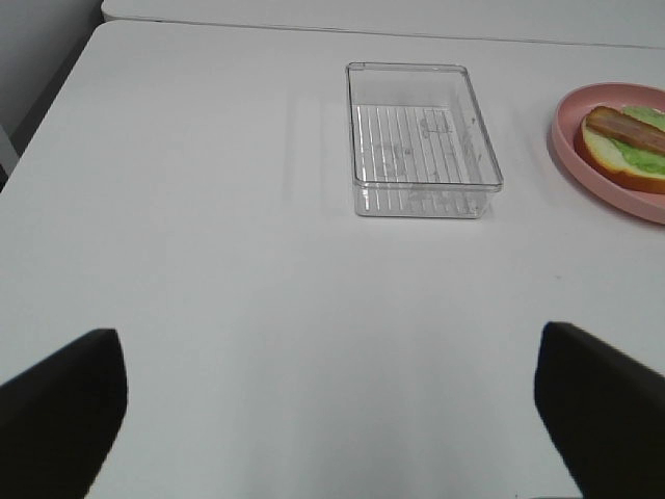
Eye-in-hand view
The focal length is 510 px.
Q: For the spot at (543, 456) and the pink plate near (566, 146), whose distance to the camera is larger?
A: The pink plate near (566, 146) is the farther one.
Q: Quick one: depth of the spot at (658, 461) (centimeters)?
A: The spot at (658, 461) sits about 8.2 centimeters away.
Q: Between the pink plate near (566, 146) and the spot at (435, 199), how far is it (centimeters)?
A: That's roughly 16.5 centimeters.
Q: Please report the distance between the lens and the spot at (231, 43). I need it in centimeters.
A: Somewhere near 66.9 centimeters.
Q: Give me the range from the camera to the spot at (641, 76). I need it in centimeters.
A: The spot at (641, 76) sits about 66.5 centimeters away.
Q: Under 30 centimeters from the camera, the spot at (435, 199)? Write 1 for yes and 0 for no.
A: 0
